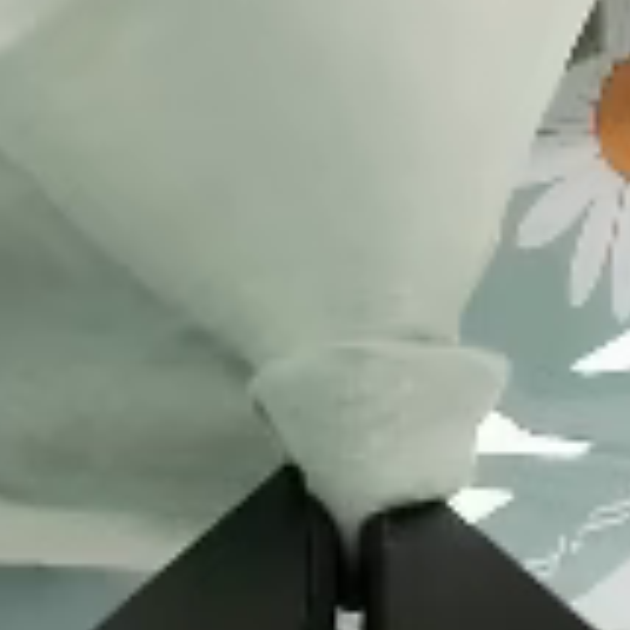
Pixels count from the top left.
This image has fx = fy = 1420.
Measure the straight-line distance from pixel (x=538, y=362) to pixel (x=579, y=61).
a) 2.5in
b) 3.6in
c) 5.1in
b) 3.6in
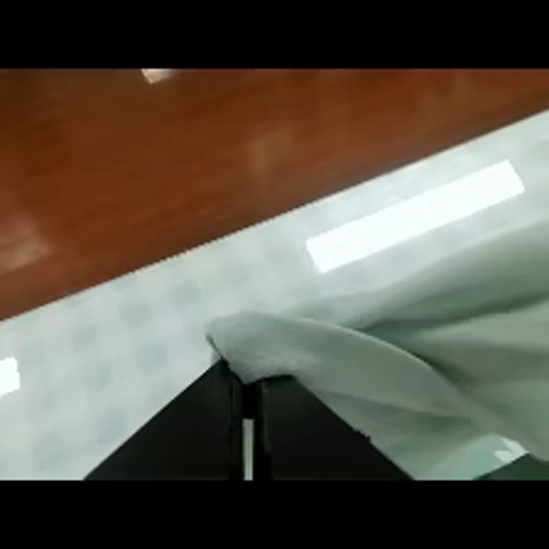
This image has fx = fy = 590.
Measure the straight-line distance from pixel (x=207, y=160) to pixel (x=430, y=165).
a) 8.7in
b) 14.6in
b) 14.6in
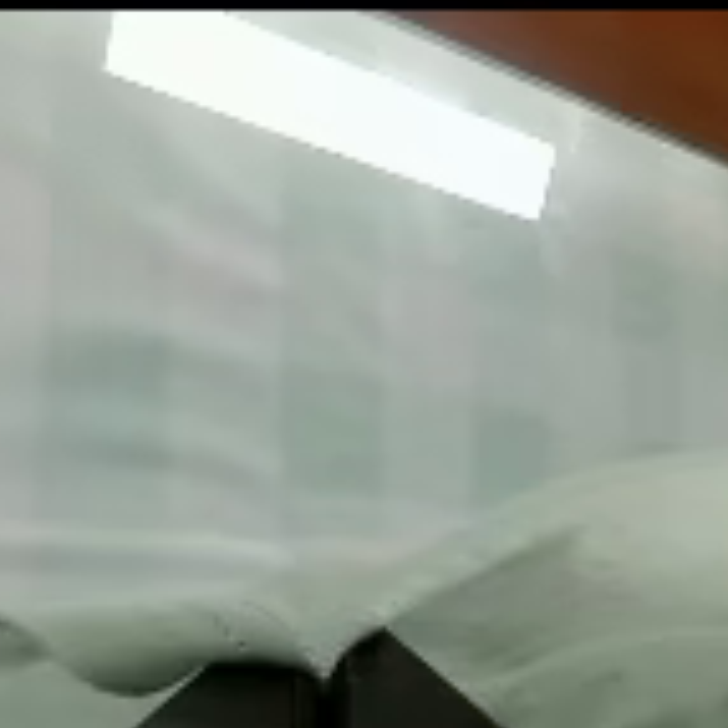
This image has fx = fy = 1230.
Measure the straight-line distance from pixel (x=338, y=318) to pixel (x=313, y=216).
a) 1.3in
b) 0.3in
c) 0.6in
a) 1.3in
